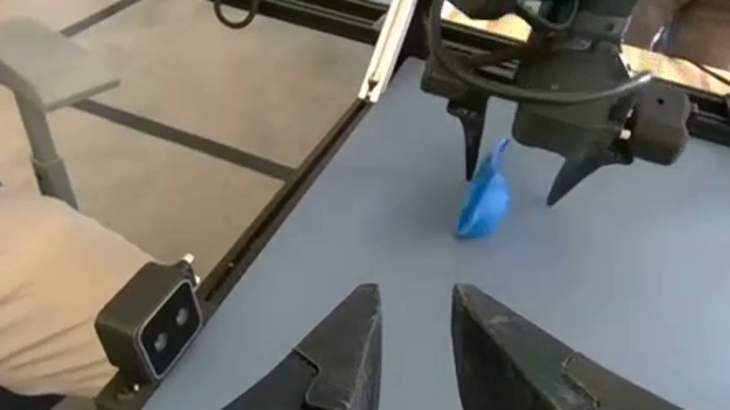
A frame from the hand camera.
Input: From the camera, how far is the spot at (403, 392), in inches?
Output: Estimated at 11.7 in.
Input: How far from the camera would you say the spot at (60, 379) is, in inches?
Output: 23.1 in.
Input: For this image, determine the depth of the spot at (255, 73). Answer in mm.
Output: Close to 2231 mm.
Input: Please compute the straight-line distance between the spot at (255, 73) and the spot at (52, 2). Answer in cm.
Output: Roughly 116.4 cm.
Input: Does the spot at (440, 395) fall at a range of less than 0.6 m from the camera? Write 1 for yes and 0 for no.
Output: 1
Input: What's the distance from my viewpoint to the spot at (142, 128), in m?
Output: 1.886 m or so.
